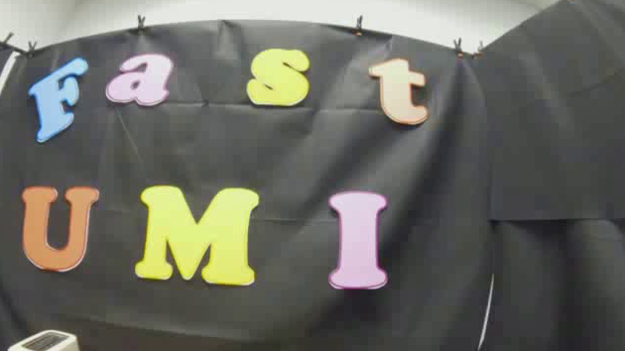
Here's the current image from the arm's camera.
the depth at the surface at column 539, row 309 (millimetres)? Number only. 547
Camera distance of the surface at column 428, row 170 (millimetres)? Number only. 861
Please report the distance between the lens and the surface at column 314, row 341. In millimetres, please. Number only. 734
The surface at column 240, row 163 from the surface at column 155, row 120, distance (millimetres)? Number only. 329
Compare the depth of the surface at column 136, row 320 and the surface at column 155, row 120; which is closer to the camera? surface at column 136, row 320
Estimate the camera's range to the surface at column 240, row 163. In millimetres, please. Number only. 886
